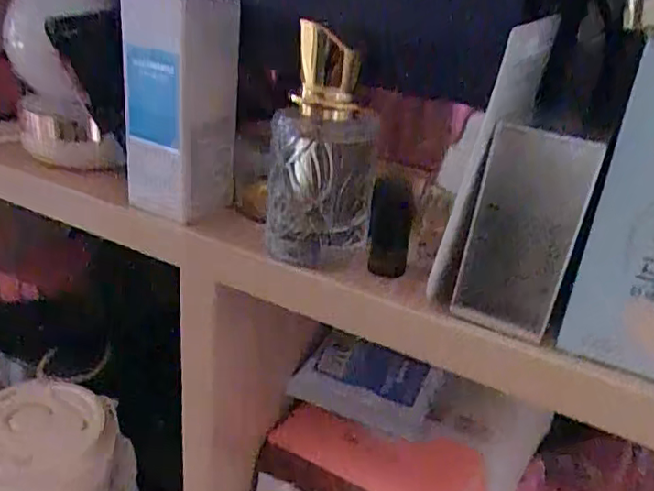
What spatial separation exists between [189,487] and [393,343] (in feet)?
0.67

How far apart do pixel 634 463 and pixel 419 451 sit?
0.21 meters

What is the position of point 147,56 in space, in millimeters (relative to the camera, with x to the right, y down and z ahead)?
(-74, -78, 247)

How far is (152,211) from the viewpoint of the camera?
27.5 centimetres

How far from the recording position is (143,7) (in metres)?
0.28

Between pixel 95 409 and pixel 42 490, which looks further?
pixel 95 409

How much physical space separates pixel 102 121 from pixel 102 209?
4.2 centimetres

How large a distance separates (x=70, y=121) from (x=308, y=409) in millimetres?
207

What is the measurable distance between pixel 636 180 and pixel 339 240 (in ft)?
0.38

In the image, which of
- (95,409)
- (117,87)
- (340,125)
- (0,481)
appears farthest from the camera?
(95,409)

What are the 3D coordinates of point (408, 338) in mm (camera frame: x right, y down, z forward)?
(30, 35, 222)

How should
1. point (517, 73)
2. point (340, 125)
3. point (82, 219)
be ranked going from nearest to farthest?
point (517, 73)
point (340, 125)
point (82, 219)

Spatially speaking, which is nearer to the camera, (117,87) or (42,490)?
(117,87)

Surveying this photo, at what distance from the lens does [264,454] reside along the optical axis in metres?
0.35

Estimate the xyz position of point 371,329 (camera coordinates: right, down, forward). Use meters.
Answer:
(0.017, 0.032, 0.229)

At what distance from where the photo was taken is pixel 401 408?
13.50 inches

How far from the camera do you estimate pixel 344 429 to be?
0.35 meters

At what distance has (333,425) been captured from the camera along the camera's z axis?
0.35m

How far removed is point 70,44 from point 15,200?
98 mm

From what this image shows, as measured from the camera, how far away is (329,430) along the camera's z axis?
351mm

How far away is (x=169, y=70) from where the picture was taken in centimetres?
23.8

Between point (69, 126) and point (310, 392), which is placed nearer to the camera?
point (69, 126)

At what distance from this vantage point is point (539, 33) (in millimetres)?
198
